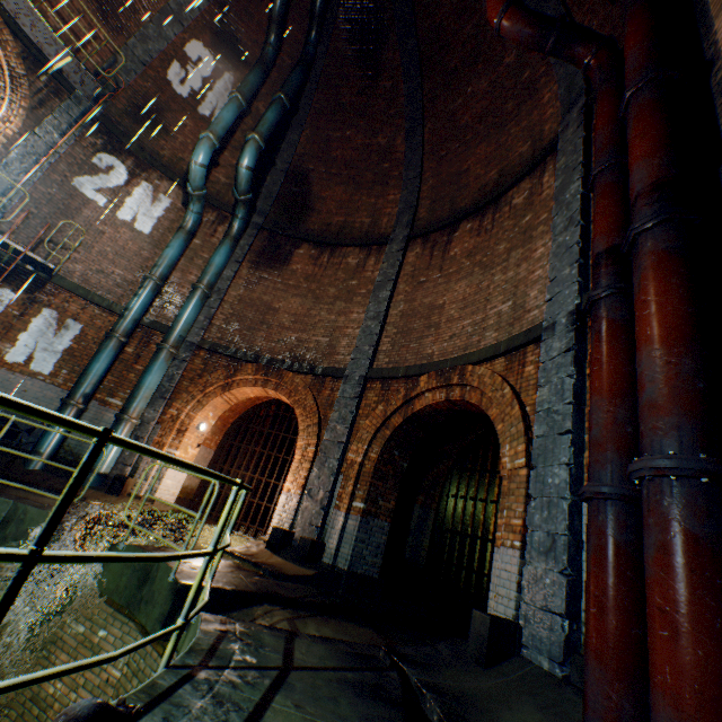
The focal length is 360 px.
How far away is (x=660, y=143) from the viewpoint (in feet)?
11.4

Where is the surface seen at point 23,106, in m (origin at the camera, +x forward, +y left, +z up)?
(9.29, 8.69, 6.55)

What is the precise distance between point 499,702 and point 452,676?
0.53 metres

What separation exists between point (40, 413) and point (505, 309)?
7197 millimetres

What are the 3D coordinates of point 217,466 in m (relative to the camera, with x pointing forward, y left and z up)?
(12.41, 4.95, -3.63)

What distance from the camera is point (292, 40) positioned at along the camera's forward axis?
12922 mm

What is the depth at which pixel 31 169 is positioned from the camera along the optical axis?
941 cm

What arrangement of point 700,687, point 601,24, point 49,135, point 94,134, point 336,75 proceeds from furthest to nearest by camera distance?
point 336,75 > point 94,134 > point 49,135 > point 601,24 > point 700,687

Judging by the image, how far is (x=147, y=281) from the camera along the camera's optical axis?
10.6m

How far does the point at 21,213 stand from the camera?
30.8 feet

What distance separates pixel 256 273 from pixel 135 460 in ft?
22.0

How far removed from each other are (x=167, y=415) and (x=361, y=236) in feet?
27.6

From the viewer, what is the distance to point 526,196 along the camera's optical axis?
832 cm

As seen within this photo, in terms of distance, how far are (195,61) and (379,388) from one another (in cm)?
1293

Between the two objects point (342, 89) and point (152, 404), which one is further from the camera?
point (342, 89)

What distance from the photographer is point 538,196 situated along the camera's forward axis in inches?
308

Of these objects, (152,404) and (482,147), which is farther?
(482,147)

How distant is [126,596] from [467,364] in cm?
668

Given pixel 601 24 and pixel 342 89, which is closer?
pixel 601 24

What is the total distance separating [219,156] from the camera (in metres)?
13.1

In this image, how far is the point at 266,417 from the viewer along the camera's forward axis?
43.4 feet

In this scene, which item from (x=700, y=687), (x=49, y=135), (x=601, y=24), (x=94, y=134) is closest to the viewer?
(x=700, y=687)

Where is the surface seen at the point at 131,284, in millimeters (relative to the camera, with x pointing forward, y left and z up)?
(10828, 6886, 2284)
